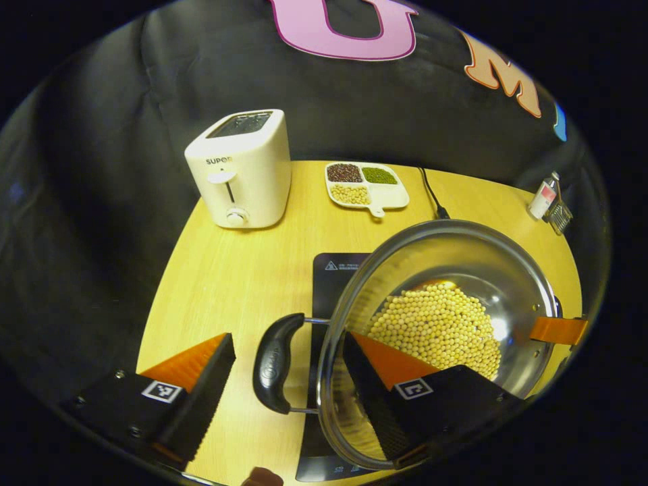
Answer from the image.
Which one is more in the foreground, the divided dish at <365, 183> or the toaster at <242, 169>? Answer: The toaster.
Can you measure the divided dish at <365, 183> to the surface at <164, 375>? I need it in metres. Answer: 0.421 m.
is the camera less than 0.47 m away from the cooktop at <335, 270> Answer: Yes.
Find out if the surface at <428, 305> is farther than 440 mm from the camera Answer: No.
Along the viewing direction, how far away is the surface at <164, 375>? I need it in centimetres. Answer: 6.3 cm.
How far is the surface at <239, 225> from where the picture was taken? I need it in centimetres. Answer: 30.2 cm.
